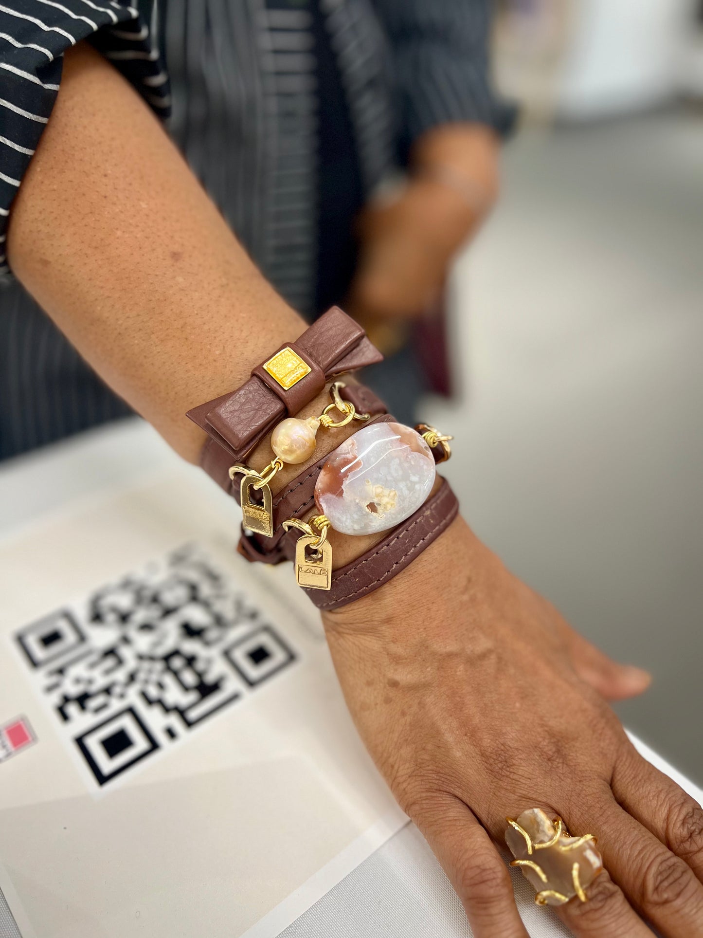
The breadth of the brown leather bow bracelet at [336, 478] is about 3 inches.
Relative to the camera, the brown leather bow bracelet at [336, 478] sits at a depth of 9 inches.
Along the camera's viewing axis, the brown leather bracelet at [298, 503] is 9 inches out.
